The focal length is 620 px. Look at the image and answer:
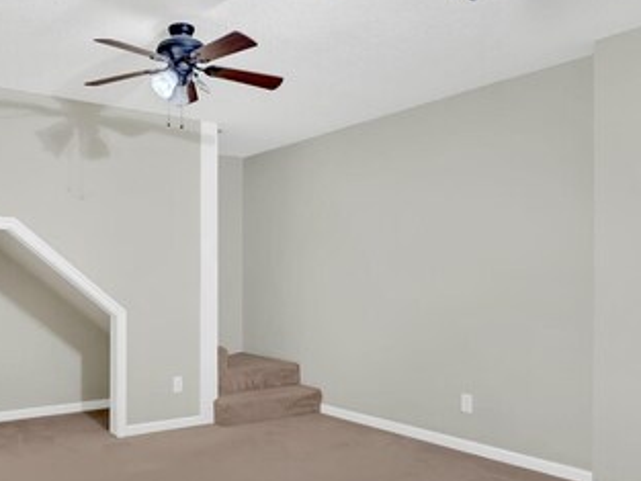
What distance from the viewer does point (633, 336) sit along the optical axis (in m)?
3.62

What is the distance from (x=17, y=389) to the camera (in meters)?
4.82

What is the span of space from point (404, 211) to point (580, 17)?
192cm

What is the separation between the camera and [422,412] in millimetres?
4823

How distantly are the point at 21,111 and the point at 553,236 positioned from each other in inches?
142

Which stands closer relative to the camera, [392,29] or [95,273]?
[392,29]

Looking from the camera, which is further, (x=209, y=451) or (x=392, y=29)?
(x=209, y=451)

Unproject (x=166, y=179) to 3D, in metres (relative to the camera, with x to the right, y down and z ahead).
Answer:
(-1.24, -0.49, 4.83)

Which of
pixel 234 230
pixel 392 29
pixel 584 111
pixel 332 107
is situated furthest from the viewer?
pixel 234 230

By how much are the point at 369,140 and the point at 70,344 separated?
3105mm

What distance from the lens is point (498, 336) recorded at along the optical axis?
14.5 feet

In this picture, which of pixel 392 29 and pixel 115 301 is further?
pixel 115 301

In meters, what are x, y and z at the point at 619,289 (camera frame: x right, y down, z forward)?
(1.58, 0.28, 3.69)

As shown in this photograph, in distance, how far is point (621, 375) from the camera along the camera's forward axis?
12.0 feet

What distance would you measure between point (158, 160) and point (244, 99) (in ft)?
2.84

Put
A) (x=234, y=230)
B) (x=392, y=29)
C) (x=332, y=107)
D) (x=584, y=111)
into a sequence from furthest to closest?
(x=234, y=230) > (x=332, y=107) > (x=584, y=111) > (x=392, y=29)

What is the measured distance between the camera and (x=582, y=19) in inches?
138

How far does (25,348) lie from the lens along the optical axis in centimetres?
488

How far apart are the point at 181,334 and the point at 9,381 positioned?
1538mm

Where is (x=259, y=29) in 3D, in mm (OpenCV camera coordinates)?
(-341, -1092, 3287)

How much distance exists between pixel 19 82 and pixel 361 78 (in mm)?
2254

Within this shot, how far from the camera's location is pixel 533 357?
4239 mm

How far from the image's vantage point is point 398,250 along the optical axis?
5.08 metres
